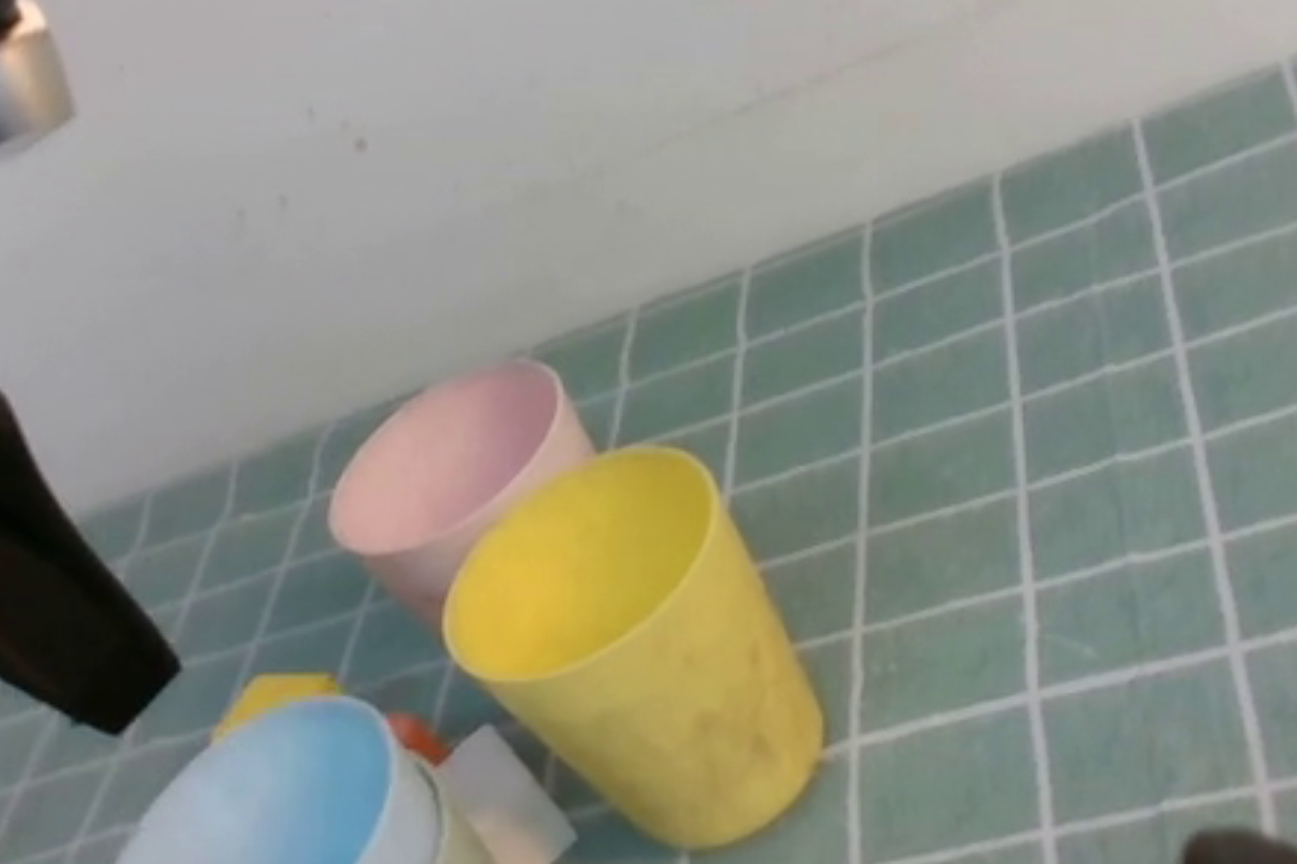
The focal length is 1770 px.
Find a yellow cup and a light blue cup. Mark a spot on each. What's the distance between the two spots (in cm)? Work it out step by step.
Yellow cup: pixel (685, 670), depth: about 43.3 cm
Light blue cup: pixel (278, 862), depth: about 43.1 cm
Difference in the image plane: about 10.9 cm
Depth difference = 43.3 - 43.1 = 0.2 cm
Total distance = sqrt(difference in the image plane^2 + depth difference^2) = sqrt(10.9^2 + 0.2^2) = 10.9 cm
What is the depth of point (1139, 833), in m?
0.422
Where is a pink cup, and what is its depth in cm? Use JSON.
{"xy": [481, 440], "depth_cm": 56.7}
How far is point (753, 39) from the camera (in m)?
0.643
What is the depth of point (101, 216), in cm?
72.6
